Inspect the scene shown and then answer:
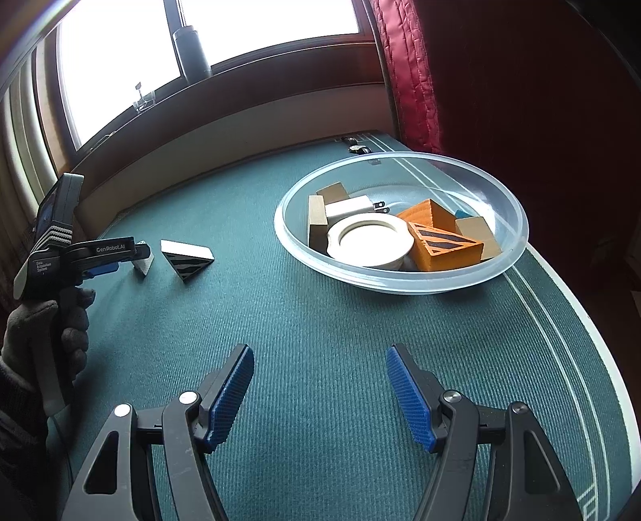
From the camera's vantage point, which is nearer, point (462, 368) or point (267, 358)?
point (462, 368)

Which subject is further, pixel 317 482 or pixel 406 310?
pixel 406 310

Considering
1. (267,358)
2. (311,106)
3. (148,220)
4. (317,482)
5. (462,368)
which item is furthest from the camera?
(311,106)

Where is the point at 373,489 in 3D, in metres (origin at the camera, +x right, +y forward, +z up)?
(0.026, 0.078, -0.108)

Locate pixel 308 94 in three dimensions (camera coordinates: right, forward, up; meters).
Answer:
(-0.028, 0.486, 0.390)

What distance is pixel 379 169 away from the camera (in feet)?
0.978

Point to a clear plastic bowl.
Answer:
(498, 257)

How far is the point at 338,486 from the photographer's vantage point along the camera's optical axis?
0.273ft

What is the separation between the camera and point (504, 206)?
0.186 meters

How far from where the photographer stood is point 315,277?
0.197 m

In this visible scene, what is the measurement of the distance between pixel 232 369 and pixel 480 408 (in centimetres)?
9.8

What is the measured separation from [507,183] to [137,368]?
1.875 feet

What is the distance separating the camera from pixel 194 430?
5.7cm

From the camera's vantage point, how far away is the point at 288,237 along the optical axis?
7.30 inches

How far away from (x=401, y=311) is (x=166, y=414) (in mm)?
145

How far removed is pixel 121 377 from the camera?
15.0cm

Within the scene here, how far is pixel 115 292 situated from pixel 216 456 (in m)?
0.278

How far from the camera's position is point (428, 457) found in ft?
0.279

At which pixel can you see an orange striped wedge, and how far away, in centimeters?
(445,245), 15.0 centimeters
